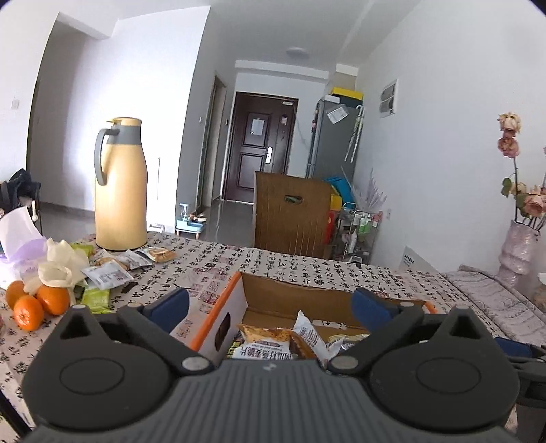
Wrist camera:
Taking depth into account, the tall yellow thermos jug at 121,191 and the point at 91,317 are 0.5 m apart.
From where the picture was taken, the tall yellow thermos jug at 121,191 is about 0.5 m away.
Of the point at 182,96 and the point at 378,239, the one in front from the camera's view is the point at 378,239.
Measured from the camera, the closer of the point at 305,81 and the point at 81,204 is the point at 81,204.
